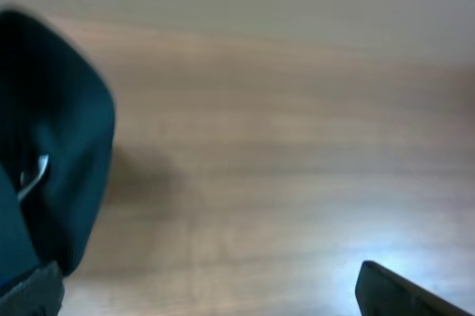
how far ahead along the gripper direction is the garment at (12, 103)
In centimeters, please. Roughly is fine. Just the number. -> 12
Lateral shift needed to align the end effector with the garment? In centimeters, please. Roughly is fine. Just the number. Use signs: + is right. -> -13
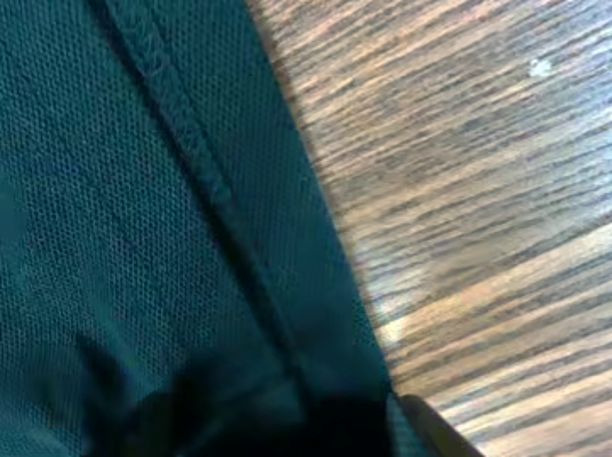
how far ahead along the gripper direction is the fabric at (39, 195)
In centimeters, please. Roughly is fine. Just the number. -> 1
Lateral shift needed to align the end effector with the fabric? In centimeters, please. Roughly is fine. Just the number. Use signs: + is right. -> -4
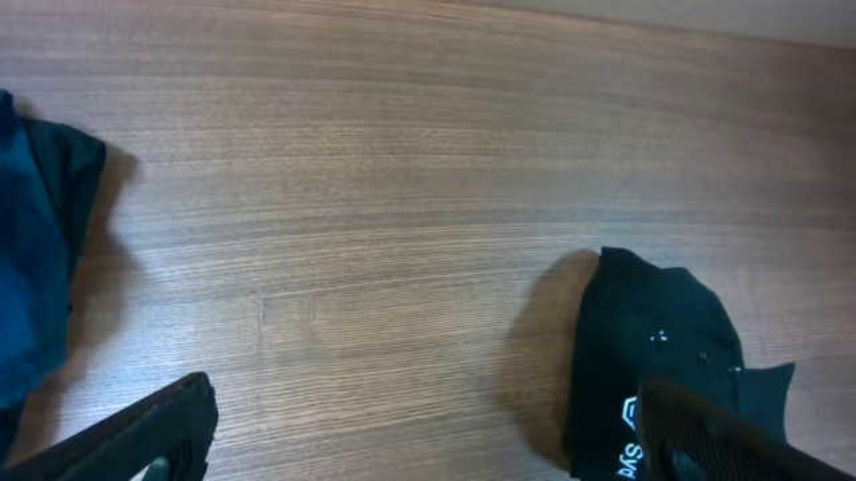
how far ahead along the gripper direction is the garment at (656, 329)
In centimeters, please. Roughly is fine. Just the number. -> 19
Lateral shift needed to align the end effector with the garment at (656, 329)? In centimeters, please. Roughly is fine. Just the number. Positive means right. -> 17
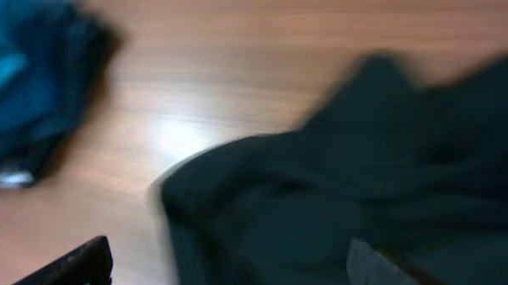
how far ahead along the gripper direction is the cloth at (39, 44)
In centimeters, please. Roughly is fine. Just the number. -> 27
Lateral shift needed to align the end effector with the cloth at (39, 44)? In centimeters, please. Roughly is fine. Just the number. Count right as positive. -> -23
